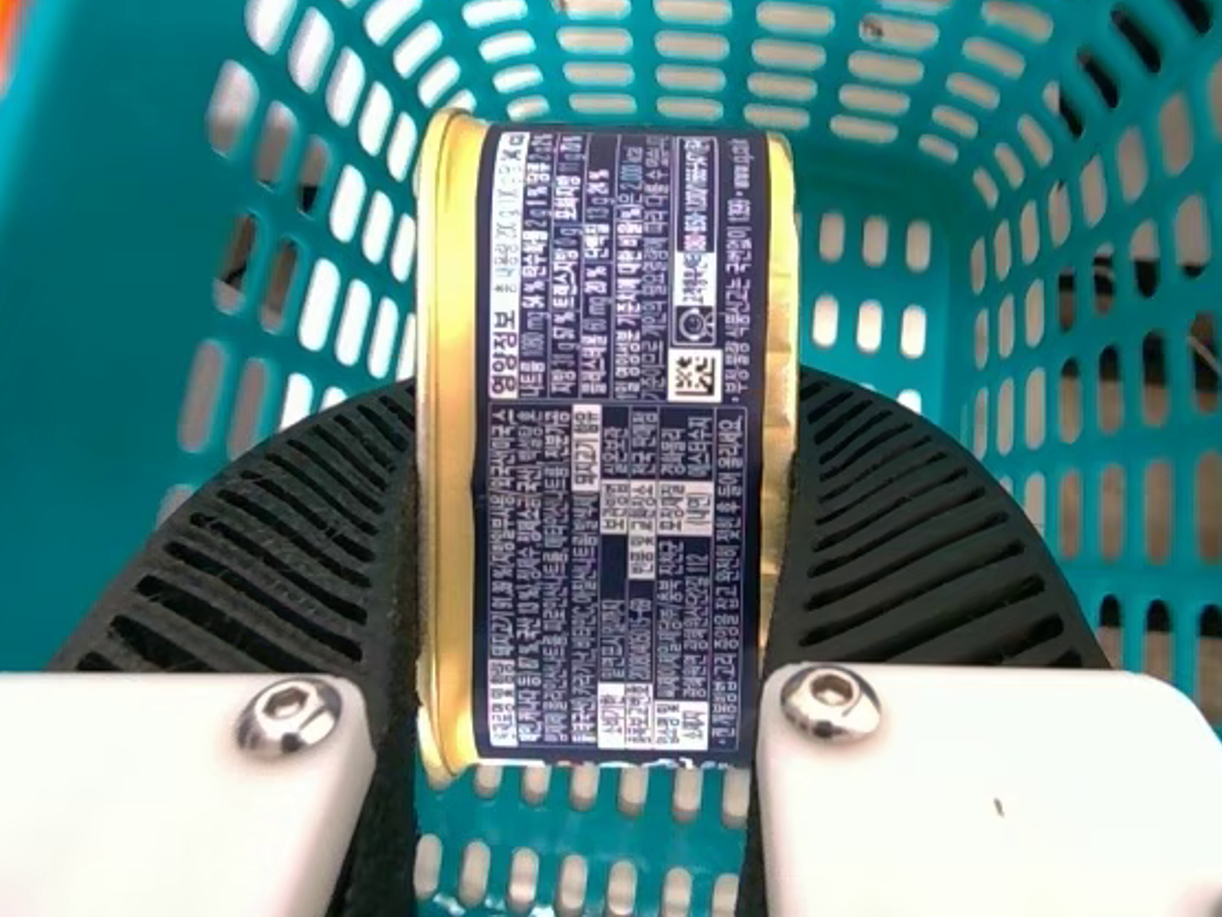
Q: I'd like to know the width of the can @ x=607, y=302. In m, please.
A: 0.048
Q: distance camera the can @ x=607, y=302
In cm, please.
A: 10.8
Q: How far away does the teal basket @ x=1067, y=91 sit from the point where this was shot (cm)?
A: 26.9
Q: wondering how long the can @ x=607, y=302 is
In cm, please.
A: 8.1
